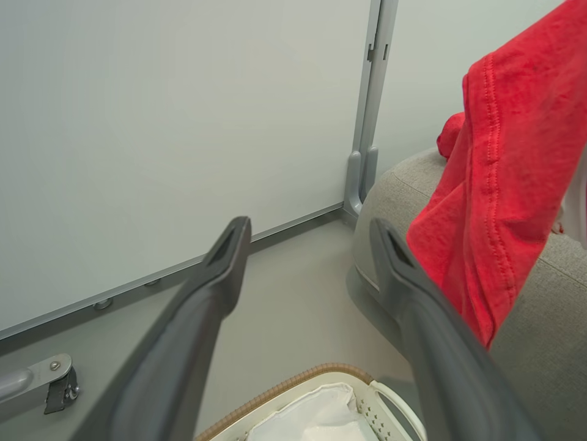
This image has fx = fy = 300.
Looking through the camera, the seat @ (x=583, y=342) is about 305 millimeters away.
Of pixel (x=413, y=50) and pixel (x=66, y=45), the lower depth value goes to pixel (x=66, y=45).
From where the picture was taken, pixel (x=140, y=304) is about 664 millimeters away.
